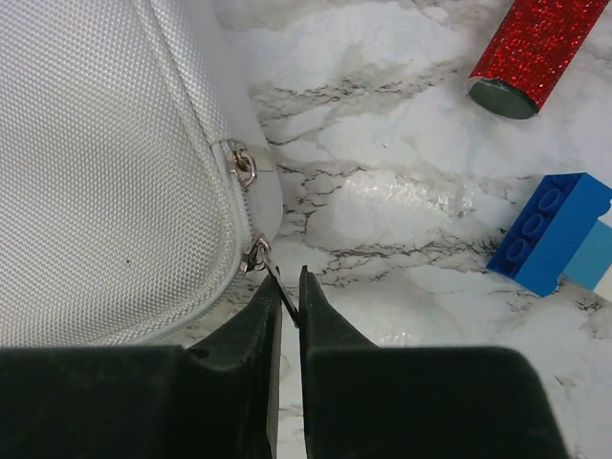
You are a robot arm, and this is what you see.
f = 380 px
What's the straight-line gap from fingertip to the red cylinder? Roughly is fine. Answer: 0.16 m
